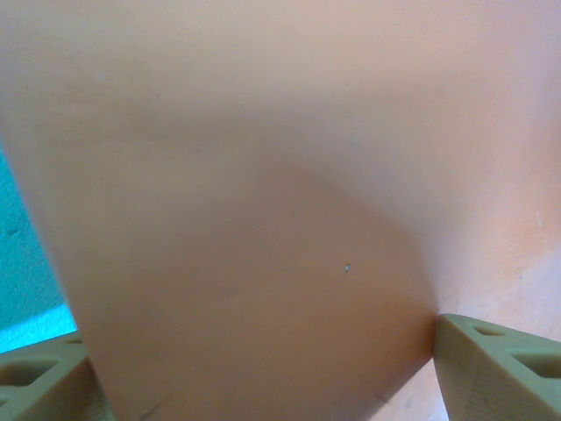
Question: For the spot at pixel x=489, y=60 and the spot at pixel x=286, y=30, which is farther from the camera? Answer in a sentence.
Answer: I think the spot at pixel x=489, y=60.

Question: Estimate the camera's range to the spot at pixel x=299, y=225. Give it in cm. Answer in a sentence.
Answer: It's about 8.1 cm away.

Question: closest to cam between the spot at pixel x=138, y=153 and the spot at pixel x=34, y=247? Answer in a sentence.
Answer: The spot at pixel x=138, y=153 is nearer the lens.

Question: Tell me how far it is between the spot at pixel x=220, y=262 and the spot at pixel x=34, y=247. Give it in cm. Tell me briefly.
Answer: Just about 5.8 cm.

